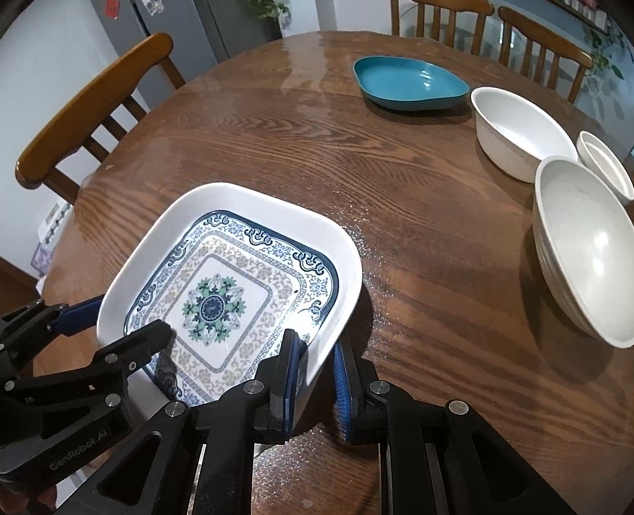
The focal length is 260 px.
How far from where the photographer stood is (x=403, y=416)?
0.061 metres

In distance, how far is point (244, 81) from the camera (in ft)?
1.067

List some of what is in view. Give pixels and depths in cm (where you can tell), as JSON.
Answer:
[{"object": "grey fridge", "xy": [173, 28]}, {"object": "teal plate", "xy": [408, 82], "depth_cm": 25.9}]

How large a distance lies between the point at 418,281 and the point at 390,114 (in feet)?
0.602

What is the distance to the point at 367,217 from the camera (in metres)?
0.180

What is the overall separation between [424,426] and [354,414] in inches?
0.87

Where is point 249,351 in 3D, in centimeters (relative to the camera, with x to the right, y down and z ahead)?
(-3.6, 5.0, 12.9)

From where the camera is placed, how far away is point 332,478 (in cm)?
10.7

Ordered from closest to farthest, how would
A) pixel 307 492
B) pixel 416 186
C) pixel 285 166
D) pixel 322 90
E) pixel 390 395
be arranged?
1. pixel 390 395
2. pixel 307 492
3. pixel 416 186
4. pixel 285 166
5. pixel 322 90

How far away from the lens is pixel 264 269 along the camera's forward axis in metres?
0.148

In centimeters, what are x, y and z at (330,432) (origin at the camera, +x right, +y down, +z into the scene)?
(0.8, 9.7, 12.1)

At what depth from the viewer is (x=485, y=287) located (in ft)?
0.478

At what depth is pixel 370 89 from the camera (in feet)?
0.830

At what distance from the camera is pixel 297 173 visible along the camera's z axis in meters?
0.208

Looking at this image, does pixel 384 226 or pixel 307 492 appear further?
pixel 384 226

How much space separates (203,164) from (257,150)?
0.058 m

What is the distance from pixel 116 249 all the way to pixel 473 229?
0.319 metres

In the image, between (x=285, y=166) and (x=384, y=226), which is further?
(x=285, y=166)
